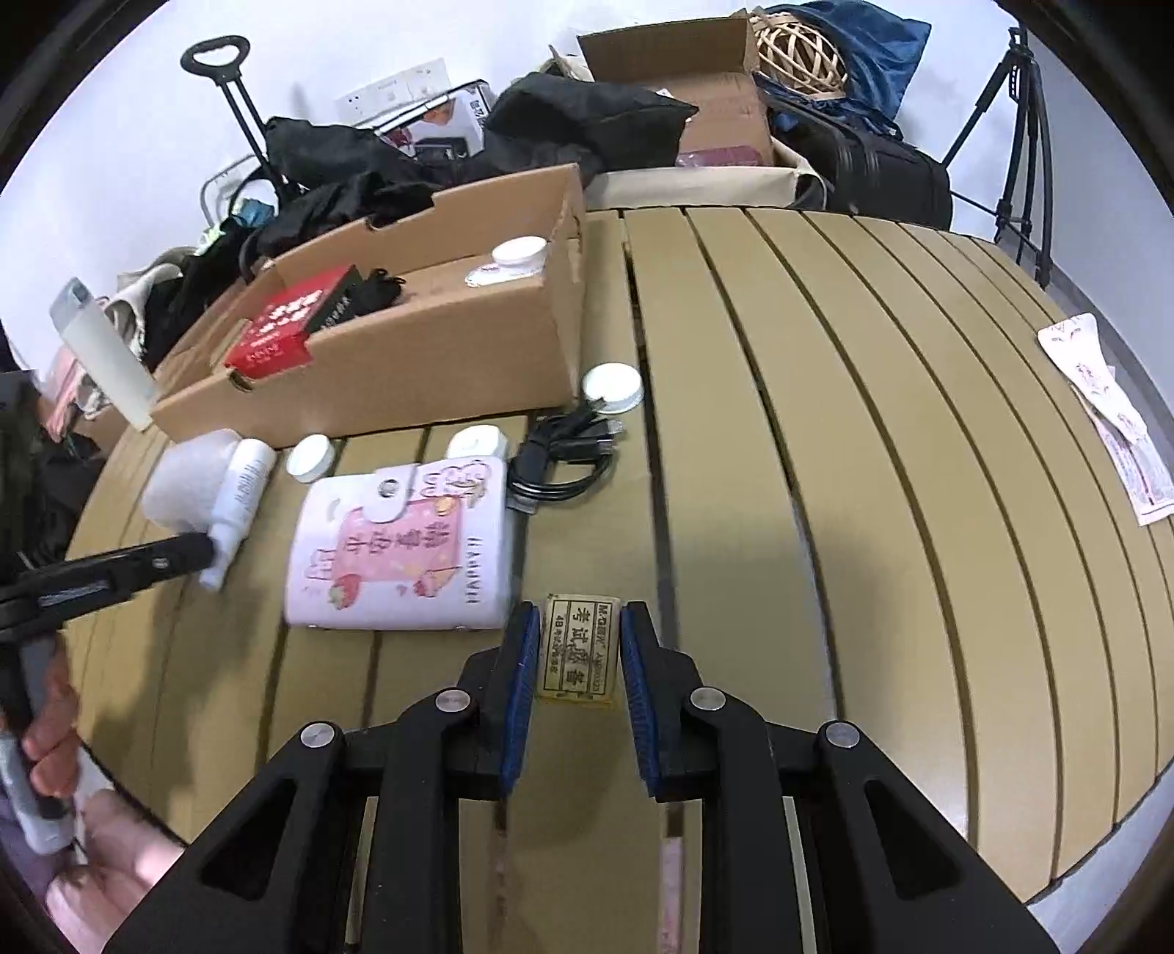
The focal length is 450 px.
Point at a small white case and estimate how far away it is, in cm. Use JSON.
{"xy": [478, 443], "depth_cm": 20.7}
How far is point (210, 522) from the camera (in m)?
0.205
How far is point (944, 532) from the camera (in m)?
0.148
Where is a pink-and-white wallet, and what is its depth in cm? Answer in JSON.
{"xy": [399, 543], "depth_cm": 17.4}
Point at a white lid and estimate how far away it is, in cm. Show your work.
Location: (613, 384)
Endpoints: (582, 388), (642, 388)
Size in pixels = 642 - 582 = 60 px
Real size ~ 2.9 cm
Distance = focal length * real size / size in pixels = 450 * 2.9 / 60 = 21.8 cm
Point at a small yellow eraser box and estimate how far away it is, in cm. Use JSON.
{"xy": [577, 649], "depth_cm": 11.6}
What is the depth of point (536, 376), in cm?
20.5
